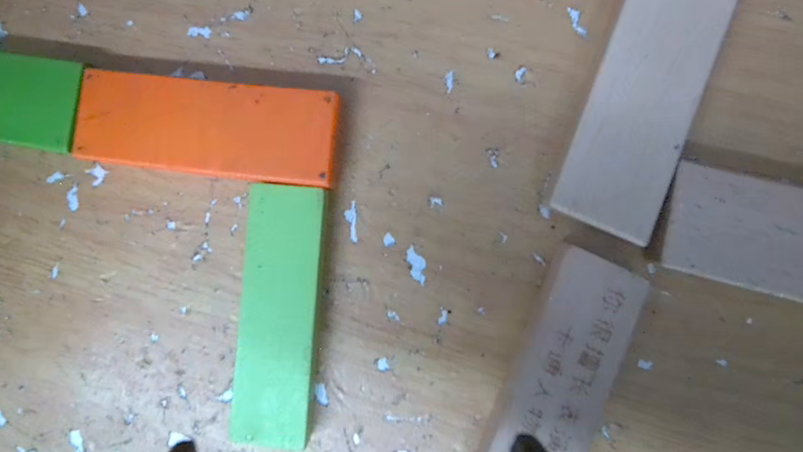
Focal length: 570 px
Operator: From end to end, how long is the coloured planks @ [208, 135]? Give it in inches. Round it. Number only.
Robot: 4
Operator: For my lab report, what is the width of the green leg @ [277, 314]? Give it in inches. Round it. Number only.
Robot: 1
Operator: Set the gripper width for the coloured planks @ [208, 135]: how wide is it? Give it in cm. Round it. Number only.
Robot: 3
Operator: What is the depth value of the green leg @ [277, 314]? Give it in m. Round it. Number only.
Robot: 0.18
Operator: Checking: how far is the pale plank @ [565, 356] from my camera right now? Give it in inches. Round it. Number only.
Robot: 6
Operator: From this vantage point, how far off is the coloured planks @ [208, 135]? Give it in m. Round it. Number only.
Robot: 0.19
